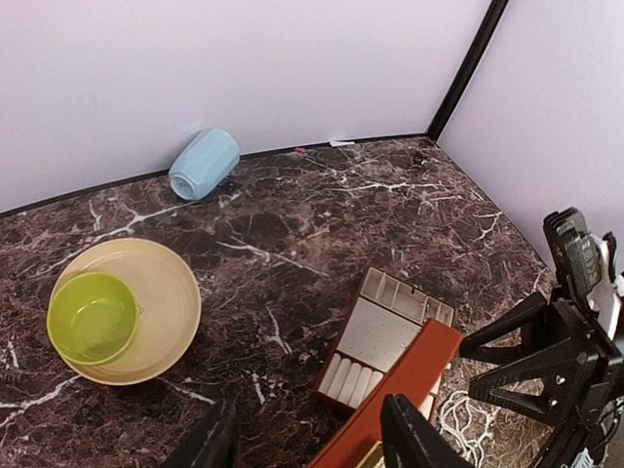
A puck slides from the green bowl at (x=94, y=309) horizontally toward the left border of the image. Will it go over the image's central vertical line?
No.
Which border of the frame, left or right, lies nearest the beige plate at (x=163, y=283)?
Left.
